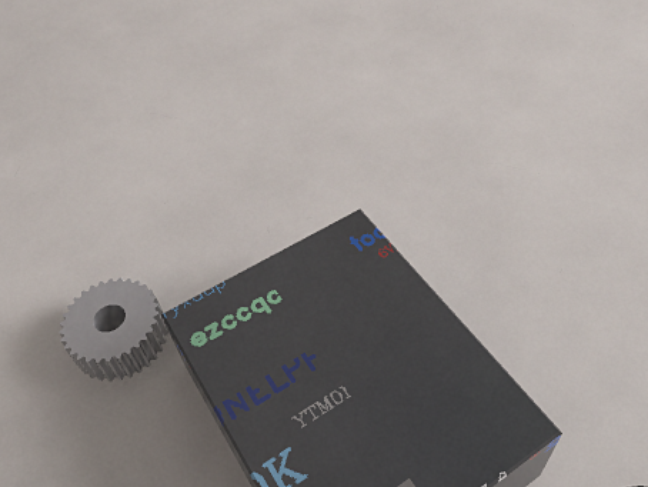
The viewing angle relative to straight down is 38 deg.
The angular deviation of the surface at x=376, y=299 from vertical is 90 deg.
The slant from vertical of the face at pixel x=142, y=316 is 90 deg.
